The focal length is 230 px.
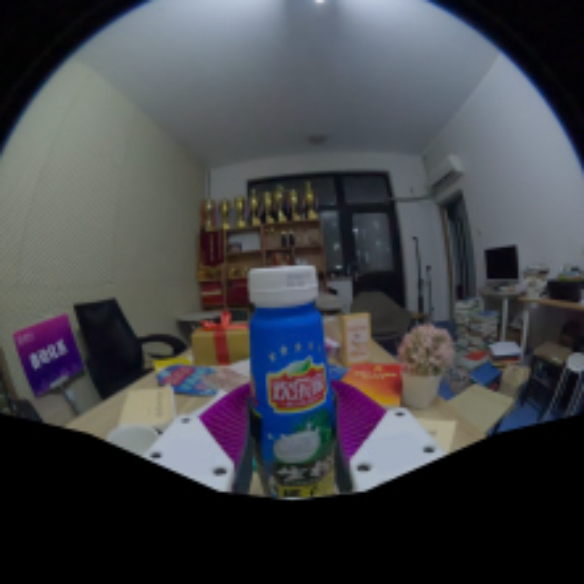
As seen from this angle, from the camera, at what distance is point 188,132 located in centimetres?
217.9

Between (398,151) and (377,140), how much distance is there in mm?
557

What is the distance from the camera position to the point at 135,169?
63.93 inches

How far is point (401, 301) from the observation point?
3.343 meters

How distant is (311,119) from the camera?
2.309 m

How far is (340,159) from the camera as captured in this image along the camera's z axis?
322.7 centimetres

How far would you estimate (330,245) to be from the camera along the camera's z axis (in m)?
3.370

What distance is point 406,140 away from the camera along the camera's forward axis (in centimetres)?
264.8

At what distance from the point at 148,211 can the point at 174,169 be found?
83.9cm

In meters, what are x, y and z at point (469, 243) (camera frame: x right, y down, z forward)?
(2.623, -0.716, 2.568)

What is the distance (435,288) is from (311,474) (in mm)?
3959

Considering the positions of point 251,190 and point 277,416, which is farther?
point 251,190

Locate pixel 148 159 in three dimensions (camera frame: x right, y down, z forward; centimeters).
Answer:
(-156.4, -144.2, 180.1)

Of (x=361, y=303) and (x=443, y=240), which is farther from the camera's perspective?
(x=443, y=240)

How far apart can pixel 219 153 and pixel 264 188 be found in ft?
3.044

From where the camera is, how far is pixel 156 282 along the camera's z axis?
2.170 meters

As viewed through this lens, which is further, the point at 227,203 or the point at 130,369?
the point at 227,203
